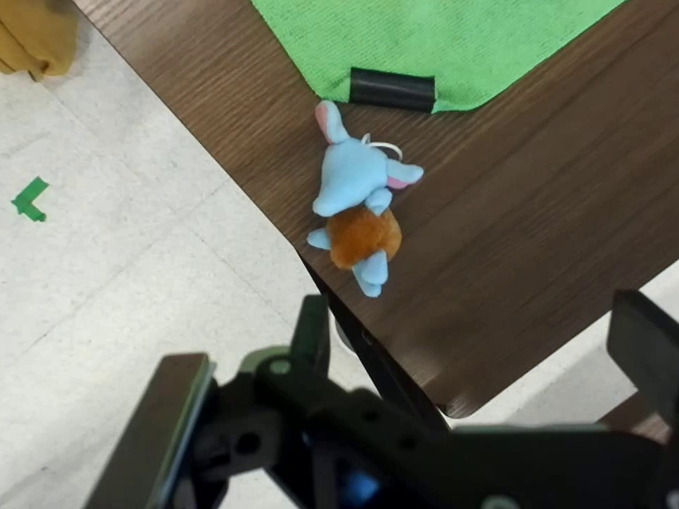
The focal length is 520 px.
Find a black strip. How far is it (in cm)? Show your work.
Pixel: (379, 89)
Edge pixels: (350, 85), (434, 95)
Size in pixels = sqrt((434 - 350)^2 + (95 - 85)^2) = 85 px
Real size ≈ 4.9 cm
Distance from the camera = focal length * real size / size in pixels = 520 * 4.9 / 85 = 30.0 cm
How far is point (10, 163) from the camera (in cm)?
92.5
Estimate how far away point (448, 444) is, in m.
0.087
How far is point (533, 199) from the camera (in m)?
0.352
